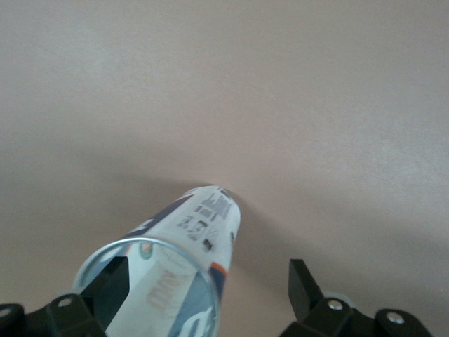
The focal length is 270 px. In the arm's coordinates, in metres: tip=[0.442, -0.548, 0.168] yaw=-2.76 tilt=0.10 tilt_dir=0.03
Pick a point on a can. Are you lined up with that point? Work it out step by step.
Can: at (178, 252)
Spot straight below the gripper: (209, 274)
Gap right in the image ≈ -0.013 m
Gap up in the image ≈ 0.020 m
Image right, in the arm's axes = (cos(yaw), sin(yaw)) = (cos(-2.76), sin(-2.76)) = (-0.928, -0.372)
Image up, in the arm's axes = (-sin(yaw), cos(yaw)) = (0.372, -0.928)
Move = gap right × image right + gap up × image up = -0.013 × (-0.928, -0.372) + 0.020 × (0.372, -0.928) = (0.020, -0.014) m
Target = tip + move = (0.442, -0.548) + (0.020, -0.014) = (0.462, -0.562) m
Distance to move = √(0.020² + (-0.014)²) = 0.024 m
Lined up (within 0.02 m)? 0.024 ≥ 0.02, so no
